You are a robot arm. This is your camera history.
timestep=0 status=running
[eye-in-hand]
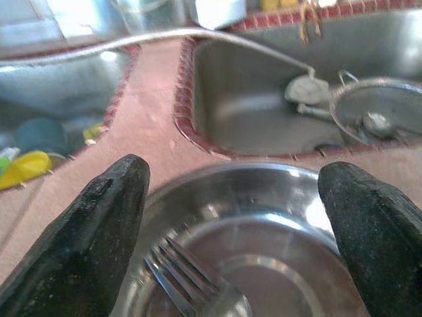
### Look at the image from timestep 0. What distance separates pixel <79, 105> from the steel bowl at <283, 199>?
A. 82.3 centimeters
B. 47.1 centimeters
B.

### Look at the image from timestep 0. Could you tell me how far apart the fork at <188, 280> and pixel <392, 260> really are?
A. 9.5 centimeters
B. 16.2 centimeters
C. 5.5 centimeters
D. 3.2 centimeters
A.

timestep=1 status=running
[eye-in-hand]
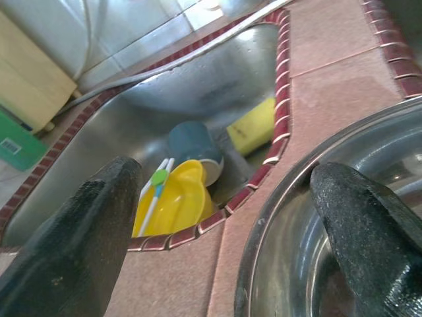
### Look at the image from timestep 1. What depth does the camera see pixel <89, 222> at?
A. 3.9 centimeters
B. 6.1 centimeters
B.

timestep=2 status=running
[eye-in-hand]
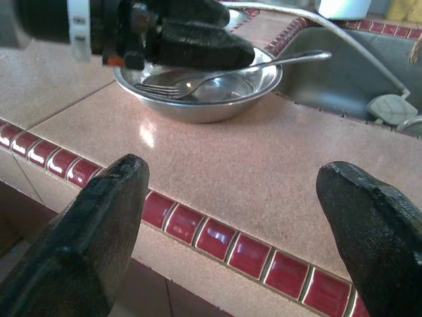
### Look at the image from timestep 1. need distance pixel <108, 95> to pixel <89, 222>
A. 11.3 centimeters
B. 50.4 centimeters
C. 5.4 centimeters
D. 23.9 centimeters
B.

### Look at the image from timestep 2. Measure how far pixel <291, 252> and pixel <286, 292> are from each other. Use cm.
2.0 centimeters

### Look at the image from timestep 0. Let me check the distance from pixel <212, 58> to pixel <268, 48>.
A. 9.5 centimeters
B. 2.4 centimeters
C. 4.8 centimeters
A.

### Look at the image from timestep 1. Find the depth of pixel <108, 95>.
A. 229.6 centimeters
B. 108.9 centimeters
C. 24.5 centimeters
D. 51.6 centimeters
D.

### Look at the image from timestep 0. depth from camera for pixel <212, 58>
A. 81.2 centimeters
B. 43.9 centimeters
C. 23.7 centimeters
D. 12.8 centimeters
B.

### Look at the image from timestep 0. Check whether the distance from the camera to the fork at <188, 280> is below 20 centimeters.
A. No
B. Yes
B.

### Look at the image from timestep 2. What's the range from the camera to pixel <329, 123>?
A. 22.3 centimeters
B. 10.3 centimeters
A.

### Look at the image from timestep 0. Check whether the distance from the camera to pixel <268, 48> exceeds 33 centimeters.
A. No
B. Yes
B.

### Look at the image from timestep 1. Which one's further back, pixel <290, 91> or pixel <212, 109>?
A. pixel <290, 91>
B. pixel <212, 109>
B.

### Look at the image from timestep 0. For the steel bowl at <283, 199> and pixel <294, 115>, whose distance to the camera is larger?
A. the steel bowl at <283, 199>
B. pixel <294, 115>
B.

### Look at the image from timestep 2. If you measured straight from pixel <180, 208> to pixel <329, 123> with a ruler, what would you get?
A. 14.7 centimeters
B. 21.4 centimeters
A.

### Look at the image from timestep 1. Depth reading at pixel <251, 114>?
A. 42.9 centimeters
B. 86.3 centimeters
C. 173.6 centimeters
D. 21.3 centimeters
A.

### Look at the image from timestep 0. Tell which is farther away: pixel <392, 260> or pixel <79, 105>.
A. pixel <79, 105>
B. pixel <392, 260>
A.

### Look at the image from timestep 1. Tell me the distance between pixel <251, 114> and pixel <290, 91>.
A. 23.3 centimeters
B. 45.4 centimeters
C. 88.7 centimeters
A.

